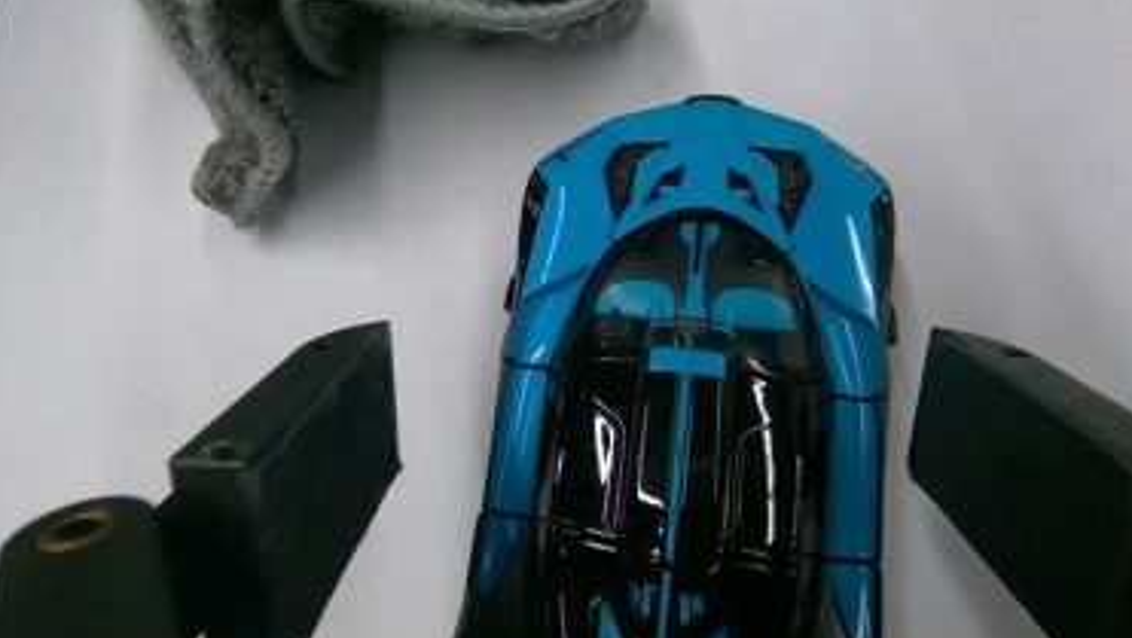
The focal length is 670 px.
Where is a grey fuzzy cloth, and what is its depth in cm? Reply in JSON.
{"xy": [257, 7], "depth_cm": 12.6}
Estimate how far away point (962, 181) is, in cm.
14.0
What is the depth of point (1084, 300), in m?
0.129
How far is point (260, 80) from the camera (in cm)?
12.7
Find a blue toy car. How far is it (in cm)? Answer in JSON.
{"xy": [675, 544], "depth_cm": 9.4}
